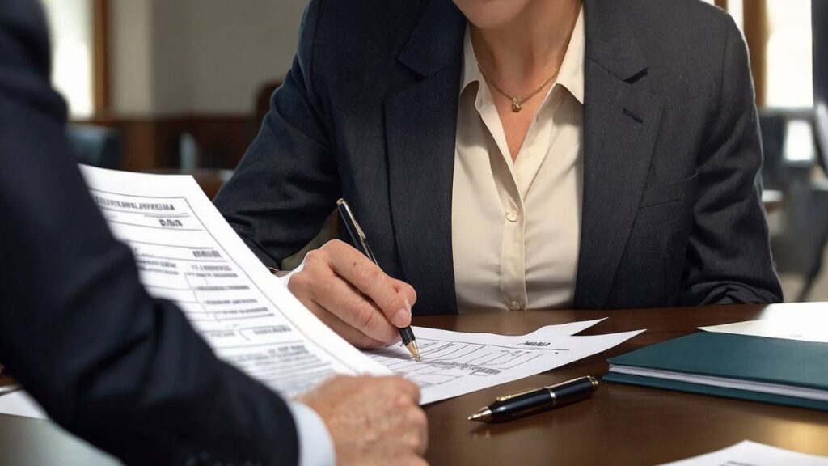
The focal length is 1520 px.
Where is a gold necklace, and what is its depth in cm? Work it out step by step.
Pixel: (516, 99)
Endpoints: (480, 73), (540, 91)
Apparent span = √((540 − 480)² + (91 − 73)²) = 63 px
Physical span ≈ 6.8 cm
Depth = focal length × physical span ÷ apparent span = 1520 × 6.8 ÷ 63 = 164.1 cm
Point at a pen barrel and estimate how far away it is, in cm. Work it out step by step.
Pixel: (542, 399)
Endpoints: (491, 413), (597, 384)
Apparent span = √((597 − 491)² + (413 − 384)²) = 110 px
Physical span ≈ 8.0 cm
Depth = focal length × physical span ÷ apparent span = 1520 × 8.0 ÷ 110 = 110.5 cm
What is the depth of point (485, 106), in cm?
162.3
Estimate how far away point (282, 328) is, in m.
1.127
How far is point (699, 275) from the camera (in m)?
1.613
